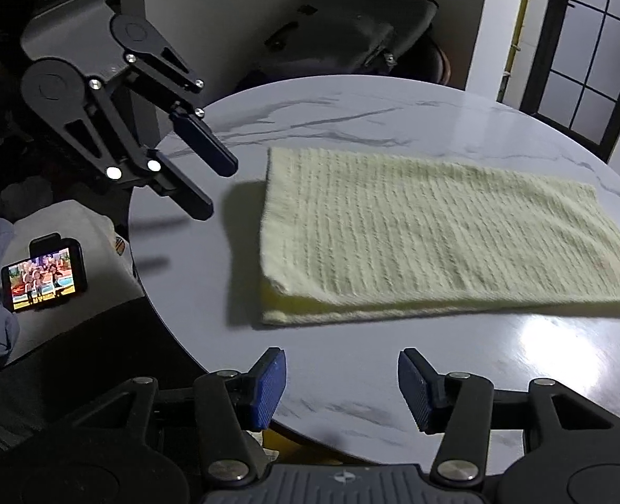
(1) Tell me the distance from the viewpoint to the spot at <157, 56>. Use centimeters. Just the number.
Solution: 22.2
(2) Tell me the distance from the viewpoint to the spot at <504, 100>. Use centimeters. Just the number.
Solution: 206.6
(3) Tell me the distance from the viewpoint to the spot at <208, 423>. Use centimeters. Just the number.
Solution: 7.1
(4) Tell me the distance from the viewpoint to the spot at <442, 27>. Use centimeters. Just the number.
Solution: 78.0
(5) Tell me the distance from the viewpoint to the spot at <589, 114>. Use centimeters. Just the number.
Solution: 175.8
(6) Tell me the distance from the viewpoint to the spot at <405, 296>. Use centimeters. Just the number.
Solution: 20.7
